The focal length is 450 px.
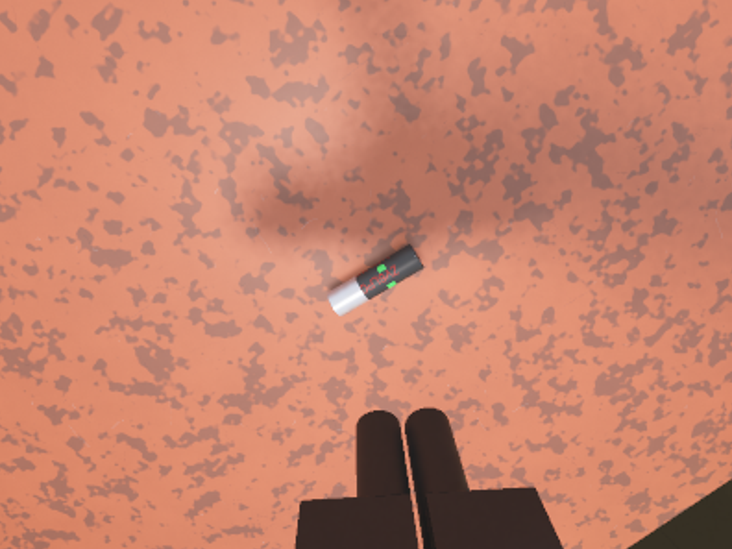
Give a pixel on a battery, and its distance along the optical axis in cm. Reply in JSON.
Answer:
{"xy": [374, 280], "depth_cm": 22.2}

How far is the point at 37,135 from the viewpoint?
203 mm

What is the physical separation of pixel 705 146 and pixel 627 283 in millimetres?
77

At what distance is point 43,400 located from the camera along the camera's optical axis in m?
0.258

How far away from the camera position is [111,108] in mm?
199

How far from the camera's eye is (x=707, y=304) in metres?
0.250

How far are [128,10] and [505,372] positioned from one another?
0.857 ft

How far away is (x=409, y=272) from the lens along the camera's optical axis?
0.725ft

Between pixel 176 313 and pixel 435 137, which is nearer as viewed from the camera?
pixel 435 137

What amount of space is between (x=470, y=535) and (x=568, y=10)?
207 mm

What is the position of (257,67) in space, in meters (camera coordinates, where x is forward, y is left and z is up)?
(0.195, 0.049, 0.093)

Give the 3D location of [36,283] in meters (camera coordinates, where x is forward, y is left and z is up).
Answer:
(0.231, 0.170, -0.005)

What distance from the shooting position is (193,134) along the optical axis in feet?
0.672

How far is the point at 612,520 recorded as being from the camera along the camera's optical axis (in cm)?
31.1

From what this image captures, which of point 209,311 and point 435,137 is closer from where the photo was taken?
point 435,137

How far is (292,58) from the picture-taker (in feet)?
0.635

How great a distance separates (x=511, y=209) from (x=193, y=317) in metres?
0.176
